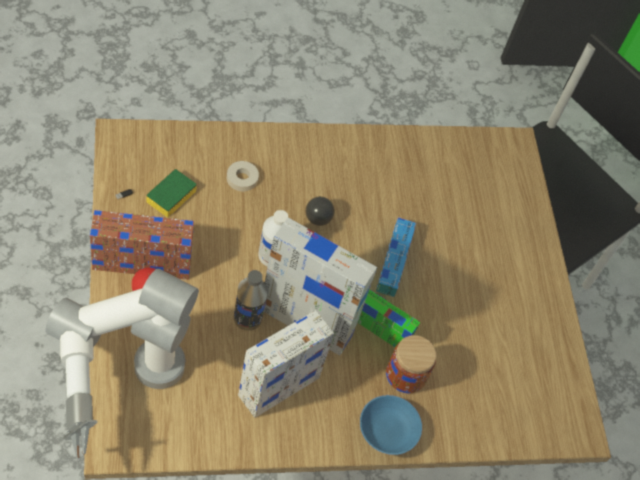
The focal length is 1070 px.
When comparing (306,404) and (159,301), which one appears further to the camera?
(306,404)

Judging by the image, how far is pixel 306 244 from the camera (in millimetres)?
2035

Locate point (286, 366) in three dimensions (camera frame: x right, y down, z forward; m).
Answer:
(-0.063, 0.239, 2.015)

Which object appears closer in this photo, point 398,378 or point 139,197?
point 398,378

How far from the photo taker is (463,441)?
2181mm

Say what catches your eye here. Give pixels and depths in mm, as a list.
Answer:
- box [140, 243]: 2174 mm

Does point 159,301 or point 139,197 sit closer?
point 159,301

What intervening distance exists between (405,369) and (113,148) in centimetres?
85.3

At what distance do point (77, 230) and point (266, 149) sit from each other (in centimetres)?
113.1

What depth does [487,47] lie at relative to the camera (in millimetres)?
4102

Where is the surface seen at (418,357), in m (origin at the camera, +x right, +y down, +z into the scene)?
(0.198, 0.236, 2.147)

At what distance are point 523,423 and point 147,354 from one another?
0.788 m

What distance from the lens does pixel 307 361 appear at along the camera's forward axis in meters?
2.073

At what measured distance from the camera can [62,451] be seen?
3022mm

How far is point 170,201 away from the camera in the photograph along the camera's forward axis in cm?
235.5

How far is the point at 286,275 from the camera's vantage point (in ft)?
6.941

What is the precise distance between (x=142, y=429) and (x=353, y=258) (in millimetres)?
537

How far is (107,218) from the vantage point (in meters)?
2.184
